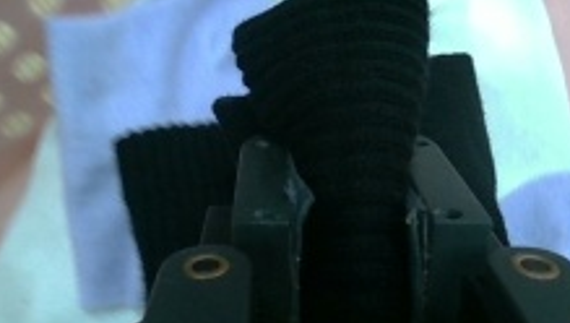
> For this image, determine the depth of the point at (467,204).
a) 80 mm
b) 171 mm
a) 80 mm
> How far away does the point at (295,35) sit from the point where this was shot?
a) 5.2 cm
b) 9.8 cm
b) 9.8 cm
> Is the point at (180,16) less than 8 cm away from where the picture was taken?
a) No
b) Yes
a) No
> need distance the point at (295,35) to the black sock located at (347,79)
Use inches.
0.5 in
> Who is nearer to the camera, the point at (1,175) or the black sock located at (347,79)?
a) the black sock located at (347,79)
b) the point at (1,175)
a) the black sock located at (347,79)
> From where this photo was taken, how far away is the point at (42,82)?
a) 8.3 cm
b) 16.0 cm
b) 16.0 cm
